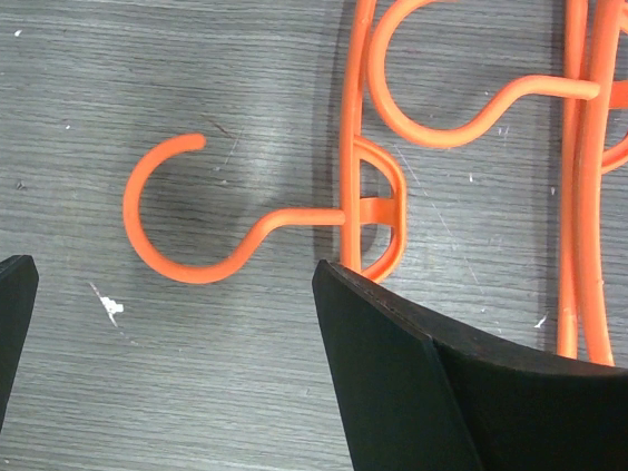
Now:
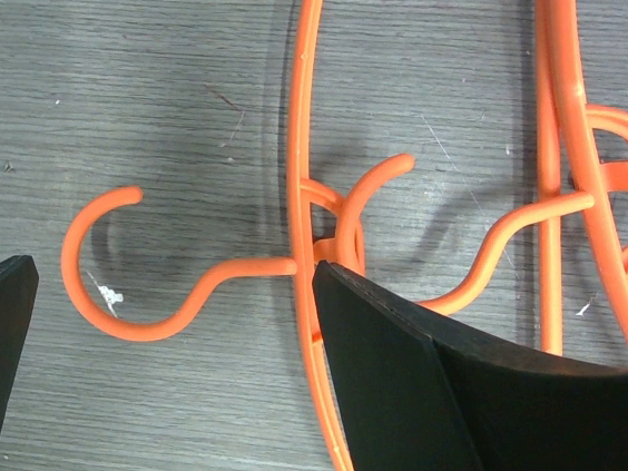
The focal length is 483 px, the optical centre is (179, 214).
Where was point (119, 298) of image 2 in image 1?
[120, 309]
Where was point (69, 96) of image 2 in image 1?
[79, 122]
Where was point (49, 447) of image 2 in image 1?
[49, 451]
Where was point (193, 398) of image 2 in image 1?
[186, 403]
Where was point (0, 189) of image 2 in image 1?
[12, 206]
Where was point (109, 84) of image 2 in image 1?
[116, 112]
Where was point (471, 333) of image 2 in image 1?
on the gripper
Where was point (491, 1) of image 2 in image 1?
[454, 48]
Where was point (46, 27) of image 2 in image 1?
[59, 60]
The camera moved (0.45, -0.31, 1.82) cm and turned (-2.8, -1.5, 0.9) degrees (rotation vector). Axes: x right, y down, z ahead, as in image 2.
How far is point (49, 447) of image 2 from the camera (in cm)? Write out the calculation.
Same point in image 1: (49, 451)
Lens distortion: small
Corrected for the turn = (49, 451) rotated by (2.8, 1.5, -0.9) degrees = (69, 423)
Parallax in y = 423 − 447 = -24 px
Pixels from centre = 423 − 214 = 209 px
Depth = (focal length × move down − pixels from centre × move ahead) ÷ parallax = (483 × (-0.31) − 209 × 1.82) ÷ (-24) = (-149.73 − 380.38) ÷ (-24) = -530.11 ÷ (-24) = 22.1 cm
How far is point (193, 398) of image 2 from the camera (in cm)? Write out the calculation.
Same point in image 1: (186, 403)
Lens distortion: small
Corrected for the turn = (186, 403) rotated by (2.8, 1.5, -0.9) degrees = (201, 376)
Parallax in y = 376 − 398 = -22 px
Pixels from centre = 376 − 214 = 162 px
Depth = (focal length × move down − pixels from centre × move ahead) ÷ parallax = (483 × (-0.31) − 162 × 1.82) ÷ (-22) = (-149.73 − 294.84) ÷ (-22) = -444.57 ÷ (-22) = 20.2 cm
